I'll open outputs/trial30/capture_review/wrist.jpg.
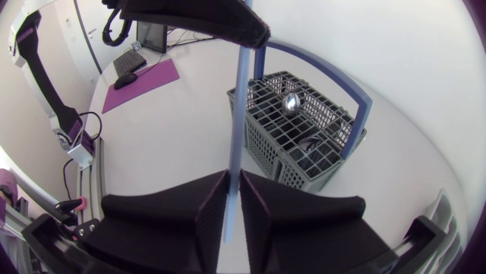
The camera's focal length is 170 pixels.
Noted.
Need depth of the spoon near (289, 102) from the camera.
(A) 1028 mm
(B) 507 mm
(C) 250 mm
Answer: C
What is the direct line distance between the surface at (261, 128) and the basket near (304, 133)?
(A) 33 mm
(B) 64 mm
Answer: B
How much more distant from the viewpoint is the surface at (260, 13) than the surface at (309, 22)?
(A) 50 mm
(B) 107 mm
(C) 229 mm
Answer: C
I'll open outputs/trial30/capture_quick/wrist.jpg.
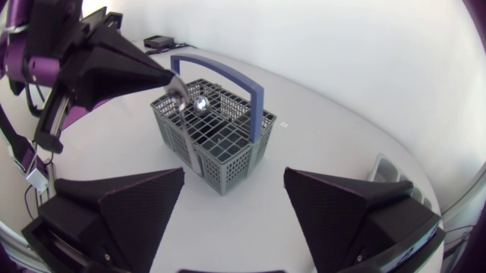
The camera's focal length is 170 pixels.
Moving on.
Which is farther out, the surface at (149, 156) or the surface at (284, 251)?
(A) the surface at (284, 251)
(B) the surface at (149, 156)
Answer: B
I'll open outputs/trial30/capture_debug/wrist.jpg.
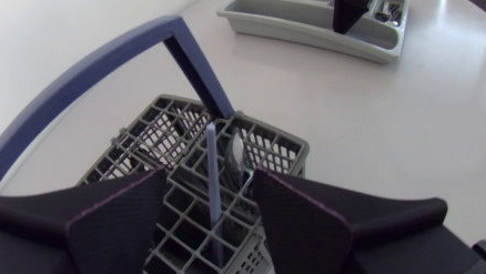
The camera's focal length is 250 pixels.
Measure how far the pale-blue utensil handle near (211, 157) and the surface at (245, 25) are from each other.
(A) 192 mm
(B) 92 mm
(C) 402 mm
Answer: C
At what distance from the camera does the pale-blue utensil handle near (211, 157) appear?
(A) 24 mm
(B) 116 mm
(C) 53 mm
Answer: B
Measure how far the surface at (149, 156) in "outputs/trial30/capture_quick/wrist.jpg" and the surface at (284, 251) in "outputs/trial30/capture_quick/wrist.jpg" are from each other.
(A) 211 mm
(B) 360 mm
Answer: B
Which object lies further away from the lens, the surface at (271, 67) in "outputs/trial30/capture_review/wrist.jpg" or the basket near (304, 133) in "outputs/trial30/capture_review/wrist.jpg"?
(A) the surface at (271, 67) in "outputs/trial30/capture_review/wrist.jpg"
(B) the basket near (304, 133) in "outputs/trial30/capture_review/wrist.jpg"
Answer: A
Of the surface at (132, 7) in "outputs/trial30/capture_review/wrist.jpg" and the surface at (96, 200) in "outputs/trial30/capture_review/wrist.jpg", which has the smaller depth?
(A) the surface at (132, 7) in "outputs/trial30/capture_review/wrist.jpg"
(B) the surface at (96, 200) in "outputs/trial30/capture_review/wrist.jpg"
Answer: A
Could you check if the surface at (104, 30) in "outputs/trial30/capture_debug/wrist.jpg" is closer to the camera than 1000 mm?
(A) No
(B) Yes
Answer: B
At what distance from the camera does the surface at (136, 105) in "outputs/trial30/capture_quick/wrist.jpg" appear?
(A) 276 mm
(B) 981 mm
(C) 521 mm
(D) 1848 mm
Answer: C
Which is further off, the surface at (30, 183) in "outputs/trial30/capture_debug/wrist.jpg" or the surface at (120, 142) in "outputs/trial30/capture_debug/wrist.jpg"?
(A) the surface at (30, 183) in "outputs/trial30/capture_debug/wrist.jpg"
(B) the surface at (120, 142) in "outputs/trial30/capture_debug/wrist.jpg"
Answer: A
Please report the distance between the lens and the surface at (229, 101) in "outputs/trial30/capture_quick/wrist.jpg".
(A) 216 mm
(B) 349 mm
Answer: B
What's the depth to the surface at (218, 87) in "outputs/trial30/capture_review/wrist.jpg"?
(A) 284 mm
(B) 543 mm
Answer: B
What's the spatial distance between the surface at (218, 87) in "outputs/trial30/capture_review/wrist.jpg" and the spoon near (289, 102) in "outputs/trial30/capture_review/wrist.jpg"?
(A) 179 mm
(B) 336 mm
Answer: B
